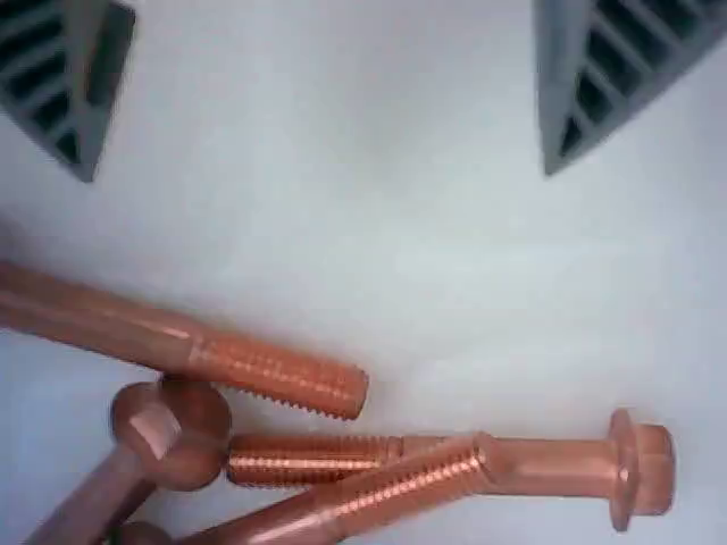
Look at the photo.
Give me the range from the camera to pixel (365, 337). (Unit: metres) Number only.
0.166
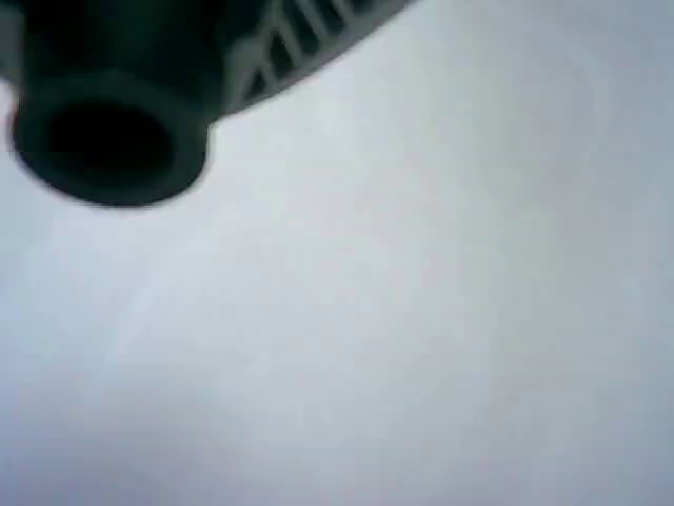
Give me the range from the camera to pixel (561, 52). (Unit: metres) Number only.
0.170
